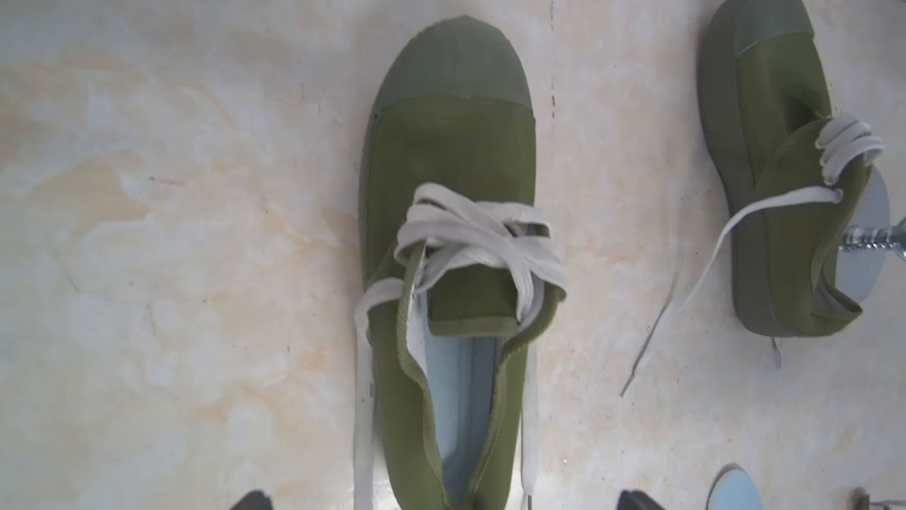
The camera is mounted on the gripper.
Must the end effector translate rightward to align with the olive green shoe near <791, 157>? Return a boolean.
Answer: true
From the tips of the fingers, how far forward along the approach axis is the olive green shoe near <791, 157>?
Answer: Approx. 20.5 centimetres.
